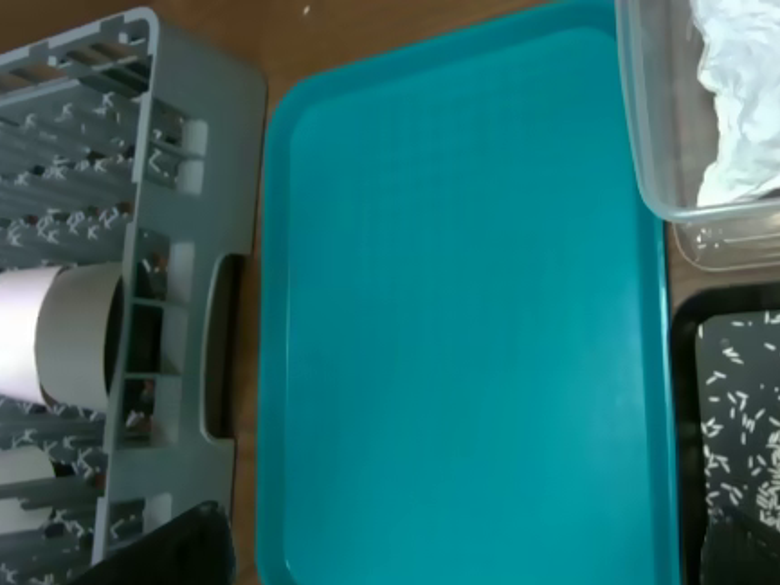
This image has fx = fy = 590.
[INFO] required lateral move for the tissue located at (x=771, y=65): right
[INFO] up-down alignment to the tissue located at (x=771, y=65), tool frame: 0.067 meters up
